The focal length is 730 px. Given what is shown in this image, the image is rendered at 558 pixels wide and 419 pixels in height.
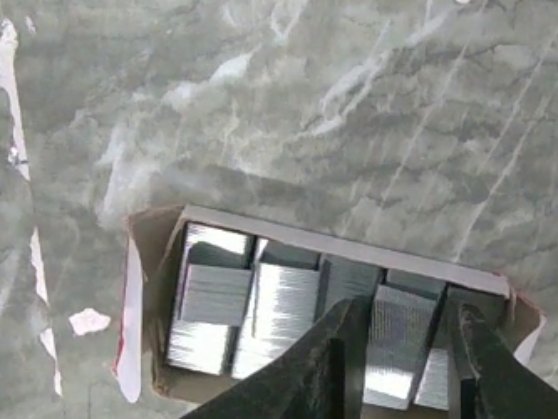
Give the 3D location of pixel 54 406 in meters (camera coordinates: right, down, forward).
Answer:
(-0.050, 0.046, 0.180)

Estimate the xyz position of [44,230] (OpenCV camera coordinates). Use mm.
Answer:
(-47, 5, 163)

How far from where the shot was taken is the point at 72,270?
16.5 centimetres

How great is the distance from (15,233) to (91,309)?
2.2 centimetres

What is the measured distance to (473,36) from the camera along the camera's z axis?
0.134 m

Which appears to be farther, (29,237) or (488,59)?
(29,237)

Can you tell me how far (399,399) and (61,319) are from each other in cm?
7.6

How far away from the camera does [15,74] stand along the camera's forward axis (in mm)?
151

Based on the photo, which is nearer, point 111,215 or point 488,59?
point 488,59

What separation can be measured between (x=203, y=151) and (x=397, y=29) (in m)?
0.045

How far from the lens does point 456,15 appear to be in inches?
5.23

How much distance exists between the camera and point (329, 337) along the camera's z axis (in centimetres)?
12.2

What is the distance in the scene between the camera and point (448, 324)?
139mm

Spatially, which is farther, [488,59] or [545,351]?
[545,351]

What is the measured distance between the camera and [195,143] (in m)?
0.150

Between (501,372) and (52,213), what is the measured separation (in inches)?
3.97

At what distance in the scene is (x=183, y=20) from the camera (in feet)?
0.464

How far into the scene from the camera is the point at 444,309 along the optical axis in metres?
0.152

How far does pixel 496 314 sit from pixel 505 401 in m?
0.067

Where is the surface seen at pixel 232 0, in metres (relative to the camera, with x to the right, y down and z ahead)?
(-0.008, -0.038, 0.139)

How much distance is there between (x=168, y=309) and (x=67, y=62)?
5.3 centimetres
